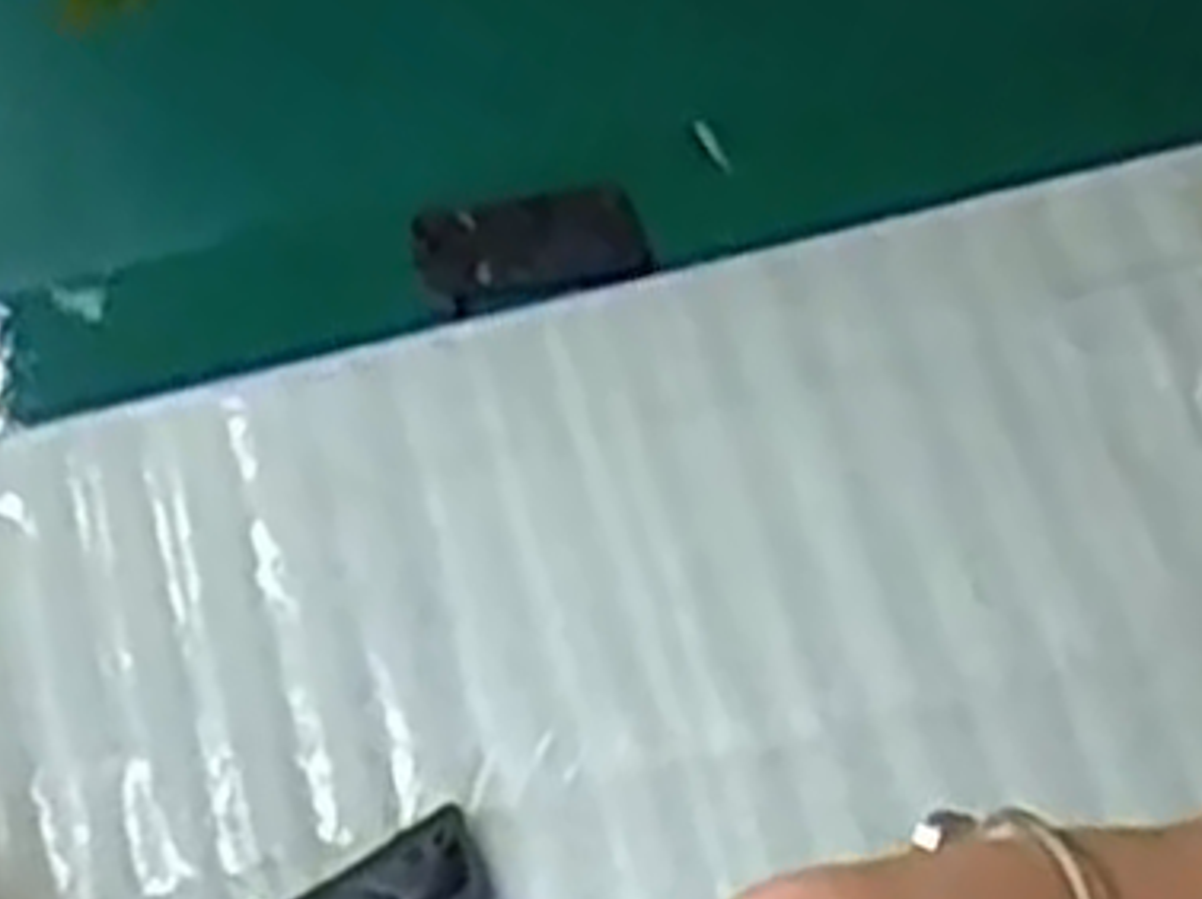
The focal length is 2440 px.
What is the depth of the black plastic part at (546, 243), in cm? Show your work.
Edge pixels: (413, 270), (644, 230)
Real span ≈ 3.5 cm
Span in pixels = √((644 − 413)² + (270 − 230)²) = 234 px
Distance = focal length × real span / span in pixels = 2440 × 3.5 / 234 = 36.5 cm
